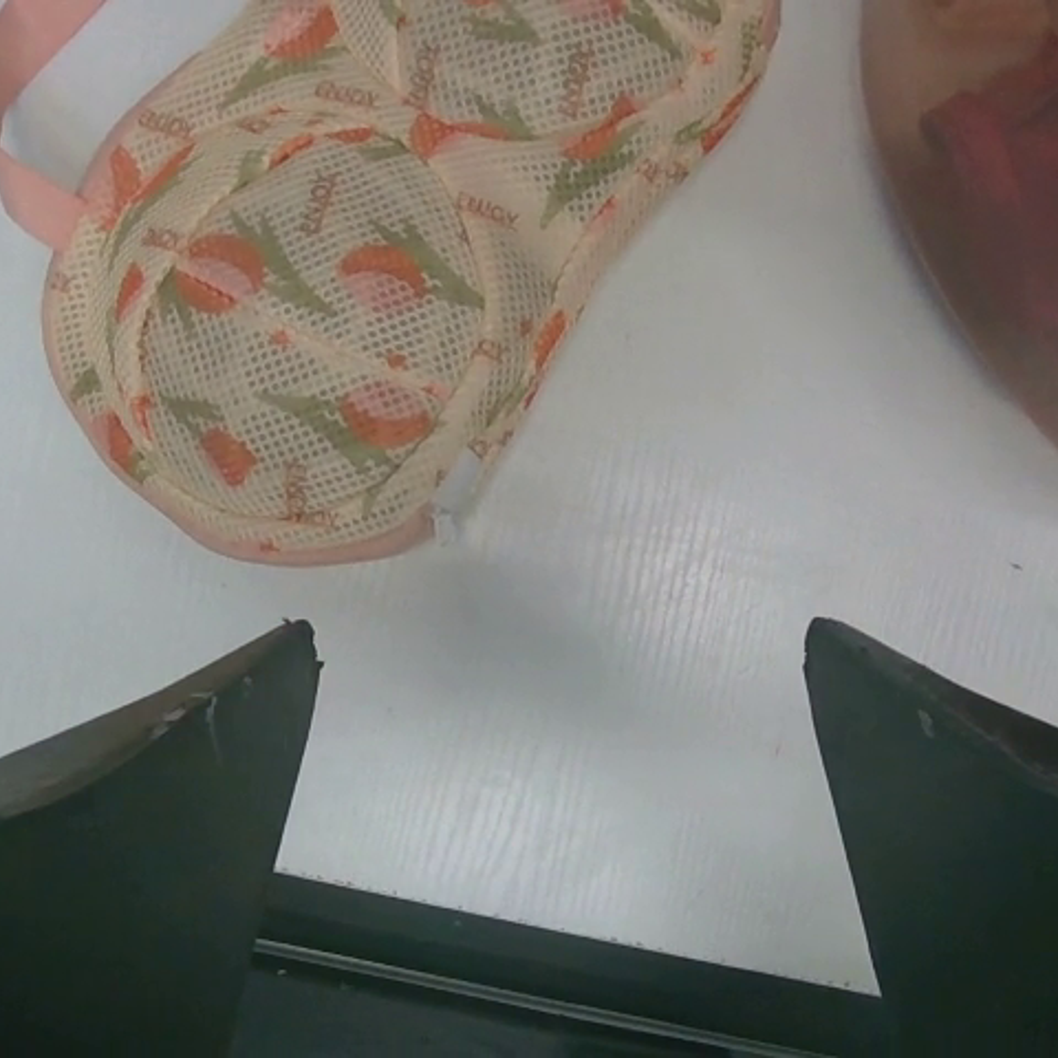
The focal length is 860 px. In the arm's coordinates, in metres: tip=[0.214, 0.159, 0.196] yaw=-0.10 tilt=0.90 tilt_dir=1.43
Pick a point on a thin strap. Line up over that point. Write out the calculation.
Thin strap: pixel (31, 49)
Going straight down, the gripper lands at: (542, 593)
Gap right in the picture ≈ -0.191 m
Gap up in the picture ≈ 0.206 m
Picture right, in the arm's axes = (cos(yaw), sin(yaw)) = (cos(-0.10), sin(-0.10)) = (0.995, -0.100)
Picture up, in the arm's axes = (-sin(yaw), cos(yaw)) = (0.100, 0.995)
Move = gap right × picture right + gap up × picture up = -0.191 × (0.995, -0.100) + 0.206 × (0.100, 0.995) = (-0.169, 0.224) m
Target = tip + move = (0.214, 0.159) + (-0.169, 0.224) = (0.045, 0.383) m
Length of the move = √((-0.169)² + 0.224²) = 0.281 m
Lined up already (within 0.02 m)? 0.281 ≥ 0.02, so no
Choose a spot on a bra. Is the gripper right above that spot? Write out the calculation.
Bra: pixel (336, 247)
Going straight down, the gripper lands at: (542, 593)
Gap right in the picture ≈ -0.067 m
Gap up in the picture ≈ 0.114 m
Picture right, in the arm's axes = (cos(yaw), sin(yaw)) = (cos(-0.10), sin(-0.10)) = (0.995, -0.100)
Picture up, in the arm's axes = (-sin(yaw), cos(yaw)) = (0.100, 0.995)
Move = gap right × picture right + gap up × picture up = -0.067 × (0.995, -0.100) + 0.114 × (0.100, 0.995) = (-0.055, 0.120) m
Target = tip + move = (0.214, 0.159) + (-0.055, 0.120) = (0.159, 0.279) m
Length of the move = √((-0.055)² + 0.120²) = 0.132 m
Lined up (within 0.02 m)? 0.132 ≥ 0.02, so no
